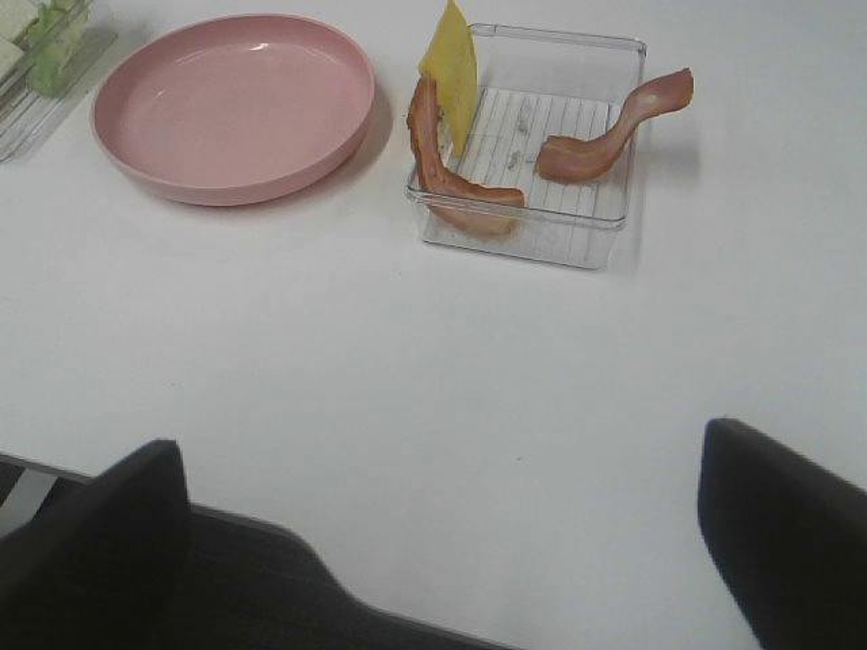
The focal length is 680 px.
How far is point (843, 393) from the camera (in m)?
0.365
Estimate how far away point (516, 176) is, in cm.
47.2
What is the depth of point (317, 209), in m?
0.460
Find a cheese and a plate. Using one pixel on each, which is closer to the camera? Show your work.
Cheese: at (450, 60), depth ≈ 45.2 cm
Plate: at (236, 109), depth ≈ 51.7 cm
Depths: 45.2 < 51.7
Answer: cheese
